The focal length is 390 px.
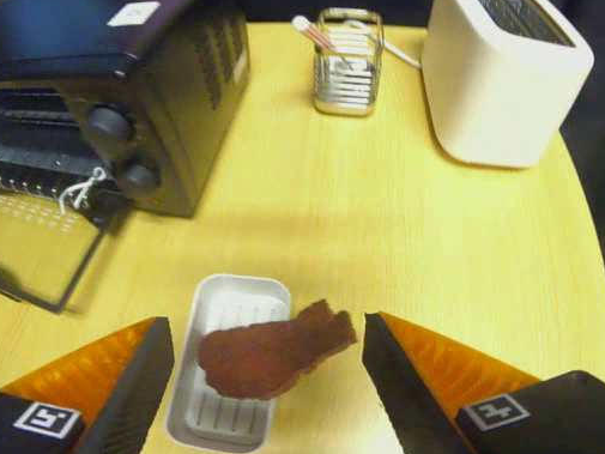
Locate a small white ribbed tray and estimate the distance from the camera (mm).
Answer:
(230,302), 307 mm

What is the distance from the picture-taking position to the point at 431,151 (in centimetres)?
40.3

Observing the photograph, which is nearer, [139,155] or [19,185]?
[139,155]

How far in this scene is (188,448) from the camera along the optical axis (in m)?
0.257

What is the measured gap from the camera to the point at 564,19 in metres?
0.287

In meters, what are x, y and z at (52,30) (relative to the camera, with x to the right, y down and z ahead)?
(-0.211, -0.183, 0.241)

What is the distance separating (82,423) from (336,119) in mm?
419

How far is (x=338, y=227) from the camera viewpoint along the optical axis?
0.357 m

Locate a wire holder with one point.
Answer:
(346,64)

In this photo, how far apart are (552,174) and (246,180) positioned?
344mm

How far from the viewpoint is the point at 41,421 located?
0.063 meters

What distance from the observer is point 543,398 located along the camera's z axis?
75mm

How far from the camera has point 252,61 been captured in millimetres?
493

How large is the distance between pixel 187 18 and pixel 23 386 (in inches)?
11.96

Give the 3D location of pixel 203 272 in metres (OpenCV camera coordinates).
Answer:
(-0.085, 0.047, 0.334)

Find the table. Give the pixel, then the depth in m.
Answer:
(346,221), 0.361 m

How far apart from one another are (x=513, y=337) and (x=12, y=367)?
461mm

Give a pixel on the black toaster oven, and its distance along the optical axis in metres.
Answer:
(156, 67), 0.236 metres

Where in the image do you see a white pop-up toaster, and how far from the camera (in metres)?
[503, 71], 0.277 metres

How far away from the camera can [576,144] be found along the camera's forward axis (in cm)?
60.1

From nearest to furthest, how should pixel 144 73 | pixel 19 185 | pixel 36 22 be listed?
pixel 144 73
pixel 36 22
pixel 19 185

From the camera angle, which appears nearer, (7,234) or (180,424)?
(180,424)
